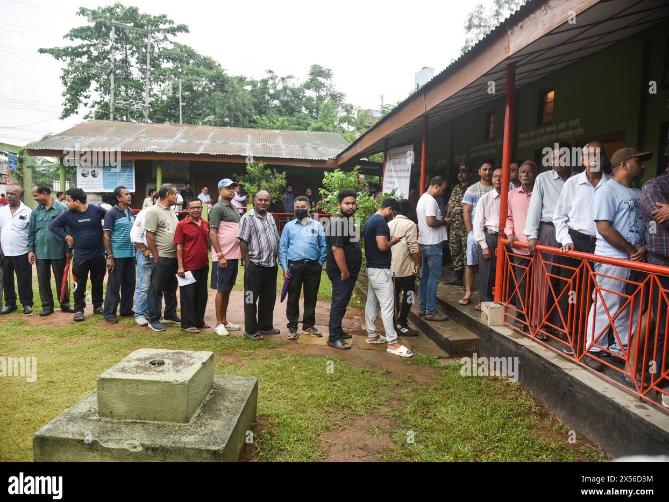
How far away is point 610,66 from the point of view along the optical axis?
6.06 metres

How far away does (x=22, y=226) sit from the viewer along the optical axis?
22.2 ft

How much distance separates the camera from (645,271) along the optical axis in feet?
10.1

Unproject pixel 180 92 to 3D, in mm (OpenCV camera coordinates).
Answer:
(-10857, -11183, 31315)

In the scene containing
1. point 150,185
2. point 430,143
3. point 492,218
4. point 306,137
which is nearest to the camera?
point 492,218

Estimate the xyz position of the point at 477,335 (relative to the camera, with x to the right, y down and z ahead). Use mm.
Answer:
(1723, 1015, 5343)

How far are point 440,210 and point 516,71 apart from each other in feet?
7.72

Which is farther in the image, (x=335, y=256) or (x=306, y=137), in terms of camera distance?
(x=306, y=137)

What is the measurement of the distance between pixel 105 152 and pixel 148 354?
13798mm

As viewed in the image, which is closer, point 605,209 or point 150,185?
point 605,209

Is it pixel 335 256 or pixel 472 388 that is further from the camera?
pixel 335 256

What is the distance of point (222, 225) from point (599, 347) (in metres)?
4.50

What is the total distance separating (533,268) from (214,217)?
155 inches

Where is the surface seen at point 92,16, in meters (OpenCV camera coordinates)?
(-16.59, -16.06, 30.30)

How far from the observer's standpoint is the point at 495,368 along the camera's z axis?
4.78 meters

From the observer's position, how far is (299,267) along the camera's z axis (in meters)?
5.82

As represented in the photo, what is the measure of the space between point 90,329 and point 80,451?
382cm

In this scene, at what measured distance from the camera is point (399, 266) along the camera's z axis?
584 centimetres

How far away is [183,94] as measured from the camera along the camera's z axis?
32674 millimetres

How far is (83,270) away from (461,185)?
5.98 meters

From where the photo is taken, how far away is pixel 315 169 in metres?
18.3

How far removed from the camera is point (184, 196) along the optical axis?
48.0 ft
